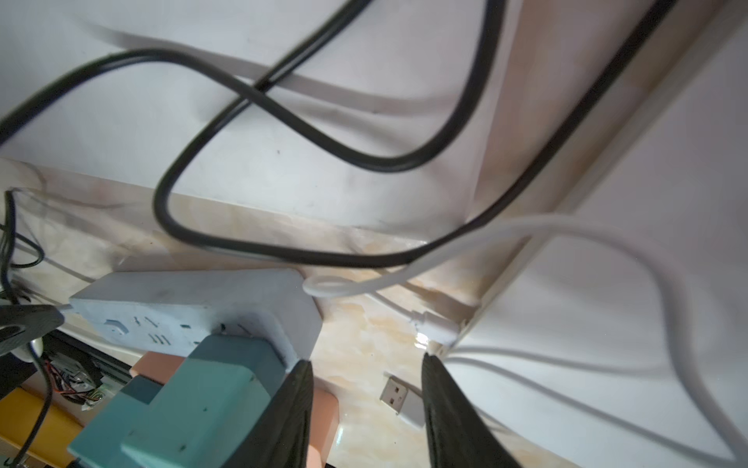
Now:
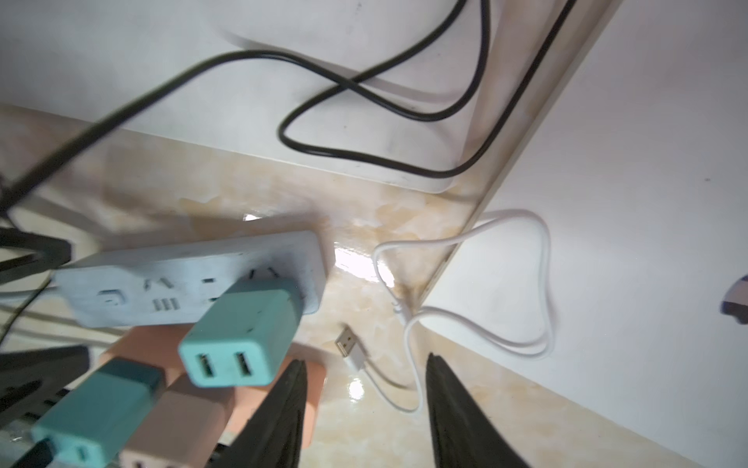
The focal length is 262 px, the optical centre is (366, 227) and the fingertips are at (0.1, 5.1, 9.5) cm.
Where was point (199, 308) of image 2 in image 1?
[186, 347]
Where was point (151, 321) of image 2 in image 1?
[155, 349]
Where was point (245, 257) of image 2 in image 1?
[210, 310]
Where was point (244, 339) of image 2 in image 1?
[174, 462]
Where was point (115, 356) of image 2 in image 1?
[139, 373]
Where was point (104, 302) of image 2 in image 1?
[111, 330]
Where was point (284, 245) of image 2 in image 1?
[248, 302]
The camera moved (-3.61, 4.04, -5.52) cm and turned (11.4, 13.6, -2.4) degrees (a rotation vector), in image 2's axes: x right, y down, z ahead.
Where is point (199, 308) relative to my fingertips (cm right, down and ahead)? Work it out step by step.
Same point in image 1: (186, 347)
Lens distortion: small
Without the rotation = (186, 347) rotated by (-11.4, -13.6, 2.4) degrees = (26, 449)
Disparity in x = 26 - 199 = -173 px
Pixels from centre = 26 - 366 = -340 px
Depth = (focal length * move right - pixels from centre * move ahead) / disparity = (262 * (-3.61) - (-340) * (-5.52)) / (-173) = (-945.82 - 1876.8) / (-173) = -2822.62 / (-173) = 16.3 cm
Right of the camera ~ -10.4 cm
Down from the camera ~ 4.8 cm
From the fingertips = (right, down, depth) - fingertips = (-10.4, 4.8, 16.3) - (0.1, 5.1, 9.5) = (-10.5, -0.3, 6.8) cm
Between the fingers? no
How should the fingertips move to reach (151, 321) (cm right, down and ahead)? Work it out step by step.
Same point in image 1: (155, 349)
Lens distortion: small
Without the rotation = (155, 349) rotated by (-11.4, -13.6, 2.4) degrees = (-33, 458)
Disparity in x = -33 - 151 = -184 px
Pixels from centre = -33 - 366 = -399 px
Depth = (focal length * move right - pixels from centre * move ahead) / disparity = (262 * (-3.61) - (-399) * (-5.52)) / (-184) = (-945.82 - 2202.48) / (-184) = -3148.3 / (-184) = 17.1 cm
Right of the camera ~ -14.0 cm
Down from the camera ~ 5.7 cm
From the fingertips = (right, down, depth) - fingertips = (-14.0, 5.7, 17.1) - (0.1, 5.1, 9.5) = (-14.1, 0.6, 7.6) cm
Between the fingers? no
